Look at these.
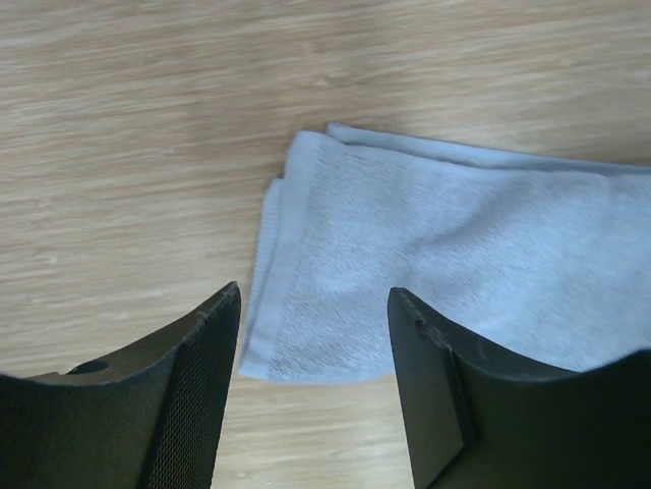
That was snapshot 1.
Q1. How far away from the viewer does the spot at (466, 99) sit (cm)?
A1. 20.4cm

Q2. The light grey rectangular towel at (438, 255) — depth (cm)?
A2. 22.5cm

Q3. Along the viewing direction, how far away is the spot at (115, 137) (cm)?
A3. 21.1cm

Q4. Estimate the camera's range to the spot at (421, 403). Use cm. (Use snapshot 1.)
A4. 10.2cm

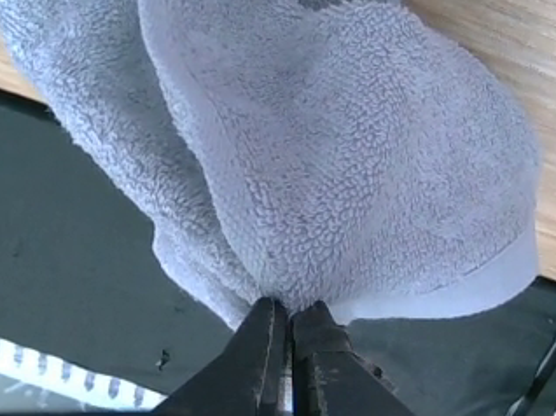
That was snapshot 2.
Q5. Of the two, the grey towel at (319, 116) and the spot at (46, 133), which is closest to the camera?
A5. the grey towel at (319, 116)

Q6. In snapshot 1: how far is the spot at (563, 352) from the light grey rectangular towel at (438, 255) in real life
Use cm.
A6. 10.8cm

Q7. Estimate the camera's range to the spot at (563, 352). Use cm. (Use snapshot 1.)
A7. 24.7cm

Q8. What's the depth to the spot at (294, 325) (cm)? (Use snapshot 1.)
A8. 24.0cm

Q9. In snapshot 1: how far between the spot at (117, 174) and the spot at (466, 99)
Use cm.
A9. 19.0cm

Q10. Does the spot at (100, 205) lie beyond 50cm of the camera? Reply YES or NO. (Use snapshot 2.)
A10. NO

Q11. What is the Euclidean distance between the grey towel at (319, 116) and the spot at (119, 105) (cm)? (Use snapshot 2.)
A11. 5.0cm

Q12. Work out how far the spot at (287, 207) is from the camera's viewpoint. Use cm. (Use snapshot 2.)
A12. 14.0cm

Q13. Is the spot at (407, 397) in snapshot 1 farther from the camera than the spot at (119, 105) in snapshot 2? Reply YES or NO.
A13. NO

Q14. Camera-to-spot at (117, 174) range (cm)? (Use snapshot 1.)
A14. 21.7cm

